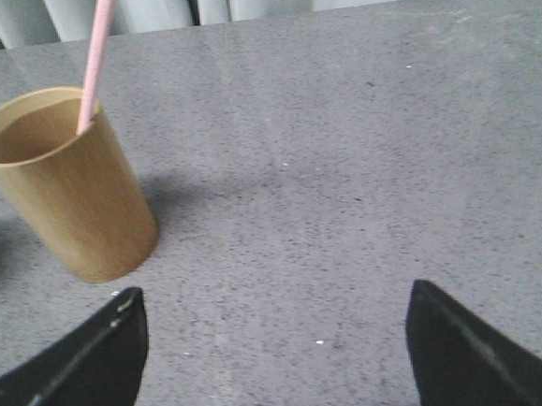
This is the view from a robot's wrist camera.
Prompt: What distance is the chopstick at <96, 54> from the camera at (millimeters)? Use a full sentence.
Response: The range from the camera to the chopstick at <96, 54> is 257 millimeters.

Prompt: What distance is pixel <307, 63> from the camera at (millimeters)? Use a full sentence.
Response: The range from the camera to pixel <307, 63> is 550 millimeters.

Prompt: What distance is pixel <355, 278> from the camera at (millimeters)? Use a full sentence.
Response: The range from the camera to pixel <355, 278> is 344 millimeters.

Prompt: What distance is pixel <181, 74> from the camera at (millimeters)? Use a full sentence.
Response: The range from the camera to pixel <181, 74> is 563 millimeters.

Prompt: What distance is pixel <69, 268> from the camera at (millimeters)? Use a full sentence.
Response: The range from the camera to pixel <69, 268> is 358 millimeters.

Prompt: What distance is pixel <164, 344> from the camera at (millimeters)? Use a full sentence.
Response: The range from the camera to pixel <164, 344> is 325 millimeters.

